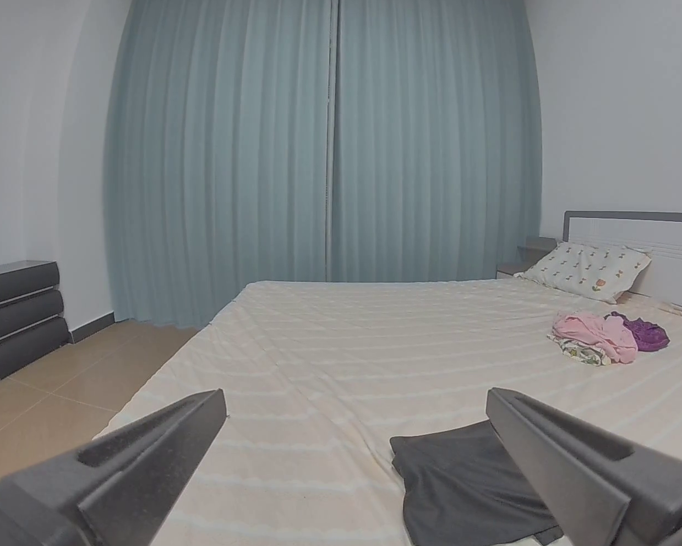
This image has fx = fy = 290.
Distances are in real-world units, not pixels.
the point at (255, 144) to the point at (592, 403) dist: 2.04 m.
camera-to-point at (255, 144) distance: 1.74 m.
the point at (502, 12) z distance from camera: 1.57 m.
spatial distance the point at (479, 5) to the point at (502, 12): 0.21 m.
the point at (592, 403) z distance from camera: 0.45 m.
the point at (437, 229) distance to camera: 1.89 m.
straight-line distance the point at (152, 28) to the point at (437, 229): 2.69 m.
